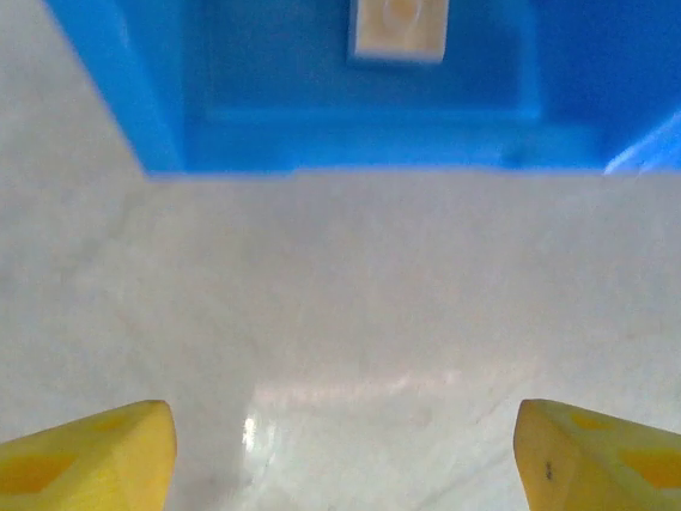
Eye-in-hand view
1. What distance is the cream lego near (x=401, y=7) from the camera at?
158 mm.
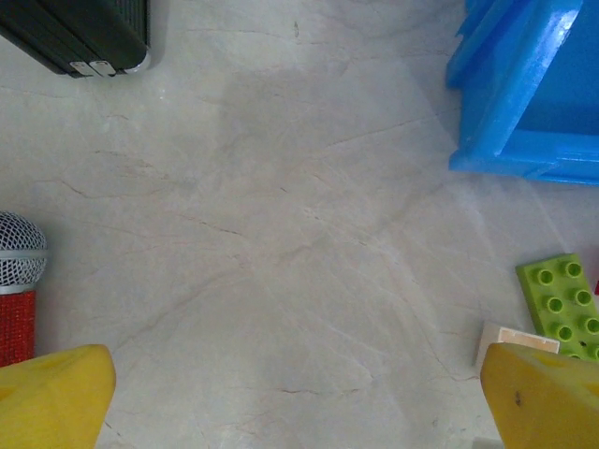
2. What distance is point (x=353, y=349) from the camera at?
221 mm.
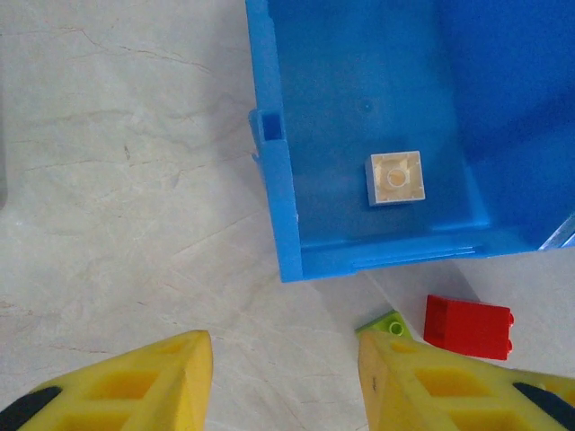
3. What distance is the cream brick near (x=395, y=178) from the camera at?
226 mm.
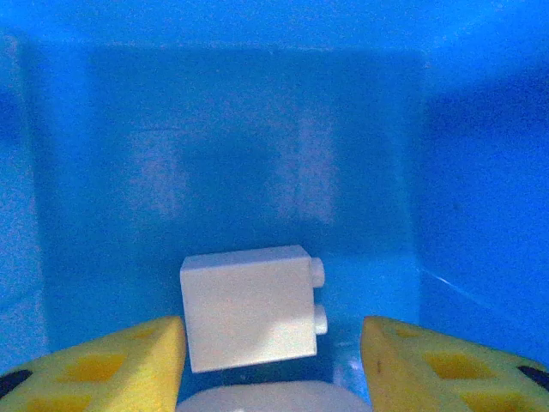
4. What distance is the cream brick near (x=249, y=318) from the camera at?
97 mm.
